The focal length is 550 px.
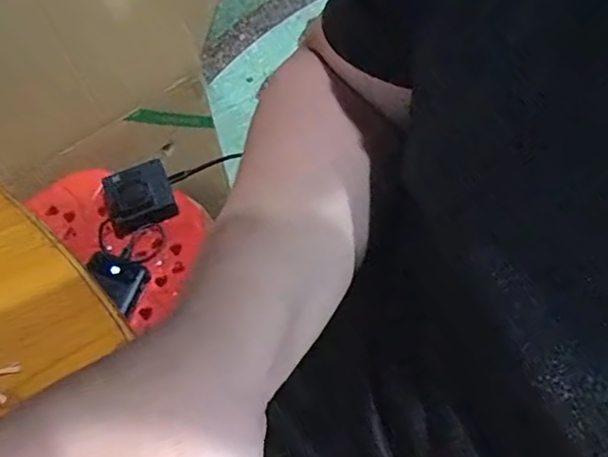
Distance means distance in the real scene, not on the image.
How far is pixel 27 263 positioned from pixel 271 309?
9.06 inches

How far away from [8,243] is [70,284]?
0.179 feet

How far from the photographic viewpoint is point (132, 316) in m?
0.643

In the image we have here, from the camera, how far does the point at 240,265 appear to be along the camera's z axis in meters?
0.221

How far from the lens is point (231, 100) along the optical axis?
1.364 meters

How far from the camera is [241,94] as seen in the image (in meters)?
1.381

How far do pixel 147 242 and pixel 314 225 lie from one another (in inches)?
18.22

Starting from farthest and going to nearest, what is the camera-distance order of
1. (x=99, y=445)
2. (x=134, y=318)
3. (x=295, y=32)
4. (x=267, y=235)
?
(x=295, y=32) > (x=134, y=318) > (x=267, y=235) > (x=99, y=445)

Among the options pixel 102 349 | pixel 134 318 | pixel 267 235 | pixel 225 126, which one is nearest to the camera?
pixel 267 235

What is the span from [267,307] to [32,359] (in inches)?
8.07

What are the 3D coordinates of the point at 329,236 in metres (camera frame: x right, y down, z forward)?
(0.012, 0.004, 0.270)

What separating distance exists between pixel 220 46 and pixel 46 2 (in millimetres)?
758

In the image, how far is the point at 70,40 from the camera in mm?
805

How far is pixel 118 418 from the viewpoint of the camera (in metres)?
0.163

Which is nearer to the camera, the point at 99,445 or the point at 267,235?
the point at 99,445

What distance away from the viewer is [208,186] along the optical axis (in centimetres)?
105.1

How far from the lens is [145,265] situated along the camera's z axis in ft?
2.167

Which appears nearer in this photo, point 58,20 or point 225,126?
point 58,20

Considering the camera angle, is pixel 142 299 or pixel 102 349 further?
pixel 142 299

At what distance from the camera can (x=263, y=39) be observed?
57.19 inches

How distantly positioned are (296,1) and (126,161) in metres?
0.872

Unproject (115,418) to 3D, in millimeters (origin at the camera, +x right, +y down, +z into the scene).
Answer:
(-56, 56, 163)

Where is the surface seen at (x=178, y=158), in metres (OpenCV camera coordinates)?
(-0.211, -0.117, 0.932)
